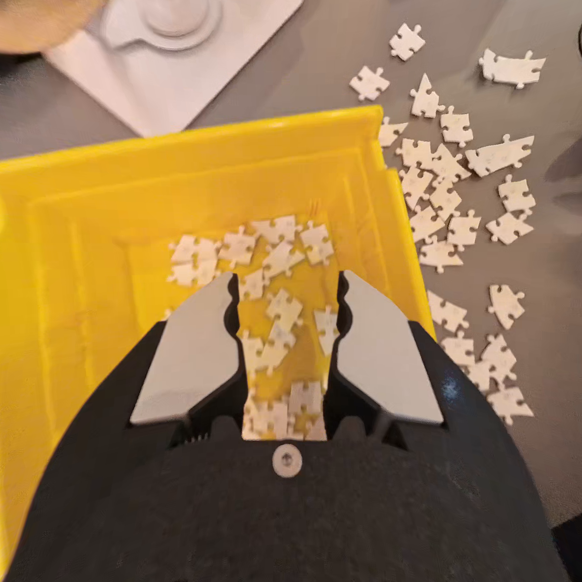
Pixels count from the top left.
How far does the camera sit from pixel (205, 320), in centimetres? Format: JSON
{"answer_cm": 9.1}
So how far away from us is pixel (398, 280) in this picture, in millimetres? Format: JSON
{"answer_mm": 133}
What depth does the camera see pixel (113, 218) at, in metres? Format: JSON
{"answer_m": 0.174}
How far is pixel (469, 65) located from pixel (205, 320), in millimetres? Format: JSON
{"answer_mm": 348}
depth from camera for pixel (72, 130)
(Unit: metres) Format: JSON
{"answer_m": 0.229}
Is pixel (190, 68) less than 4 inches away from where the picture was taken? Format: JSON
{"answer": false}
